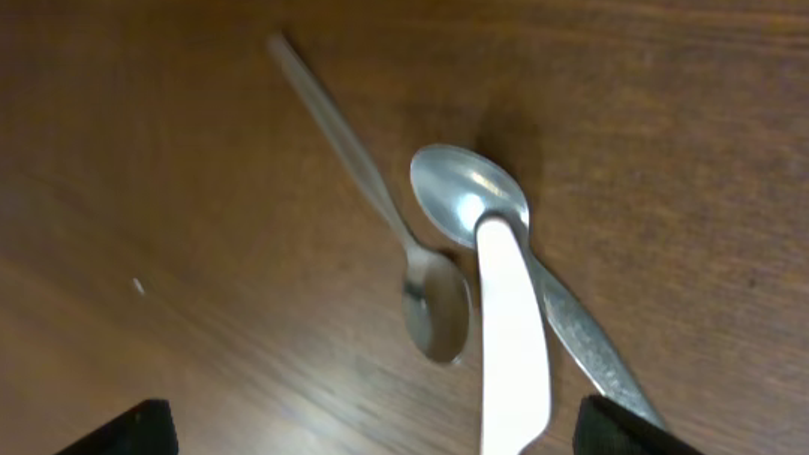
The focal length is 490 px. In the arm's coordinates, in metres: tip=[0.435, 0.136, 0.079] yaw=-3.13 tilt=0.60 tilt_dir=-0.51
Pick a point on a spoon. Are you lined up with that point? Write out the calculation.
Spoon: pixel (435, 297)
Where the gripper would land, going straight down: (498, 316)
Offset right in the picture ≈ -0.024 m
Offset up in the picture ≈ 0.003 m
Picture right, in the arm's axes = (cos(yaw), sin(yaw)) = (cos(-3.13), sin(-3.13)) = (-1.000, -0.012)
Picture up, in the arm's axes = (-sin(yaw), cos(yaw)) = (0.012, -1.000)
Move = offset right * picture right + offset up * picture up = -0.024 * (-1.000, -0.012) + 0.003 * (0.012, -1.000) = (0.024, -0.003) m
Target = tip + move = (0.435, 0.136) + (0.024, -0.003) = (0.459, 0.133) m
Distance to move = sqrt(0.024^2 + (-0.003)^2) = 0.024 m
Lined up (within 0.02 m)? 0.024 >= 0.02, so no
